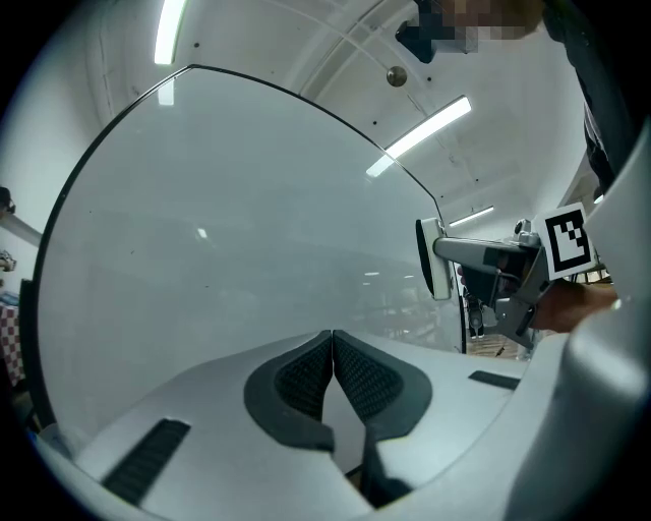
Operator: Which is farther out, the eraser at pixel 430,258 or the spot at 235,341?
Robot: the eraser at pixel 430,258
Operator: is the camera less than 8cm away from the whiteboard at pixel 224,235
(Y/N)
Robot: N
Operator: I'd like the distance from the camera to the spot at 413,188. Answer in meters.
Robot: 0.569m
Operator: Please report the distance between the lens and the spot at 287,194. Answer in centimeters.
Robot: 22.1cm
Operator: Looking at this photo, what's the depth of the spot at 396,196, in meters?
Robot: 0.432m
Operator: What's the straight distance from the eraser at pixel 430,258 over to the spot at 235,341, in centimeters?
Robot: 25.1cm
